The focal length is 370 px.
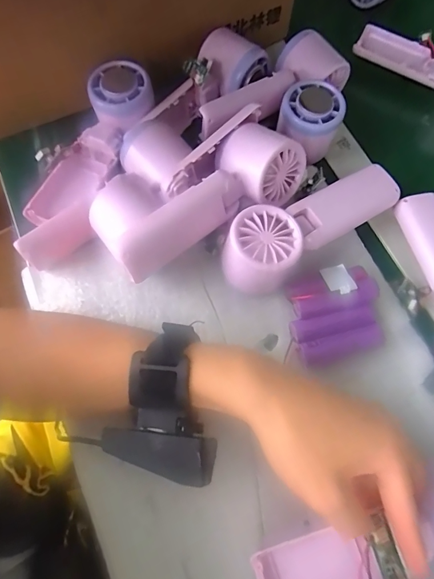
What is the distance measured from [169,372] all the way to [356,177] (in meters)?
0.232

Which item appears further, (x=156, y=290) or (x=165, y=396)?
(x=156, y=290)

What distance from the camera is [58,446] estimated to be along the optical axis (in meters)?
0.416

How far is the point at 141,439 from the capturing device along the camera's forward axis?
23.1cm

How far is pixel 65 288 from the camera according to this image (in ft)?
1.016

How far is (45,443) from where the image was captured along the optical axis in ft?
1.364

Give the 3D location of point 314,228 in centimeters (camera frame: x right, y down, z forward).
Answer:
(7.7, -4.8, 29.4)

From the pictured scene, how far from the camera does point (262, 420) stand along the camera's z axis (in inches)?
7.91

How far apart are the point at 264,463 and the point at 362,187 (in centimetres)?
23.3

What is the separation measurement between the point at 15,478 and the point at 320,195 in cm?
37.6

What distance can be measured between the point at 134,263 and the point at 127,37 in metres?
0.215

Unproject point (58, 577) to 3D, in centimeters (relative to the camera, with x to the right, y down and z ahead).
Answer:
(-13.6, 24.7, 32.1)

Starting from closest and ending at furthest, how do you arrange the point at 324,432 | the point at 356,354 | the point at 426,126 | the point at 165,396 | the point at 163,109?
the point at 324,432
the point at 165,396
the point at 356,354
the point at 163,109
the point at 426,126

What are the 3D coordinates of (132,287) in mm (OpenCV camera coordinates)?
(-69, -2, 308)

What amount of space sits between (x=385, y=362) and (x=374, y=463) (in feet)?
0.378

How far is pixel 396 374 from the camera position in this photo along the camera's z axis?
0.295 m

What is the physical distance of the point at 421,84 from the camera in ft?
1.343

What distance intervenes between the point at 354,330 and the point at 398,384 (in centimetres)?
5.5

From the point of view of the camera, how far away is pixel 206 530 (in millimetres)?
253

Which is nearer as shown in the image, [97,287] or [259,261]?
[259,261]

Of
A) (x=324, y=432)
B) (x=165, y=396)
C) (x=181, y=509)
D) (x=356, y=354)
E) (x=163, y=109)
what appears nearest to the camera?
(x=324, y=432)

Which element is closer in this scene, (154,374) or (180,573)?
(154,374)

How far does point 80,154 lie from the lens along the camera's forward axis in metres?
0.336
